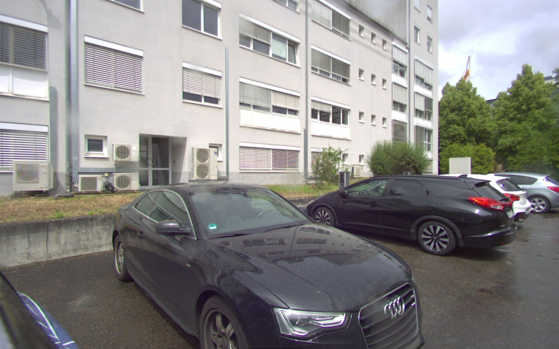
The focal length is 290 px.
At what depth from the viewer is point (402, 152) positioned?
15.6 metres

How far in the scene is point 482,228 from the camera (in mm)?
4826

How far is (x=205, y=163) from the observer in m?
12.1

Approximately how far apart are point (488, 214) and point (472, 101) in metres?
38.9

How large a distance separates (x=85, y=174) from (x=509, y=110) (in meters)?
43.8

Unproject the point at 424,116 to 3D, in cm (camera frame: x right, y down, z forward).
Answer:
(1474, -546, 2864)

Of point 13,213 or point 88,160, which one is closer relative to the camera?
point 13,213

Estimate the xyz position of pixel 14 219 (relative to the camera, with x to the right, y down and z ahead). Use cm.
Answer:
(-443, 76, 494)

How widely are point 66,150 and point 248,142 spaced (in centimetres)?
735

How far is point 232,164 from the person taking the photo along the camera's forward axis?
13.6 metres

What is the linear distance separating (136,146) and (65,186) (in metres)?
2.48

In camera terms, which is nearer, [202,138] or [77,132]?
[77,132]

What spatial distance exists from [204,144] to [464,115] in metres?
36.3

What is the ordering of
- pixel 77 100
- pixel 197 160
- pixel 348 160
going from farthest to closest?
pixel 348 160 > pixel 197 160 > pixel 77 100

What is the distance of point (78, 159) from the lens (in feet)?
31.5

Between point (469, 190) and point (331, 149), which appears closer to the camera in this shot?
point (469, 190)

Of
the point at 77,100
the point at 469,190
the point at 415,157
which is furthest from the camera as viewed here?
the point at 415,157

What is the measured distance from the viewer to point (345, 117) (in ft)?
67.7

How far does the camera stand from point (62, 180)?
938 centimetres

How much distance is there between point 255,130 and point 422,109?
20938 mm

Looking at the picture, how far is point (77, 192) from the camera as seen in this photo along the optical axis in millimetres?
9289

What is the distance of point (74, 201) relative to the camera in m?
7.66

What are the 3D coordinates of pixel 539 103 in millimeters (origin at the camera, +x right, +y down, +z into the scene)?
(30356, -7865, 33300)
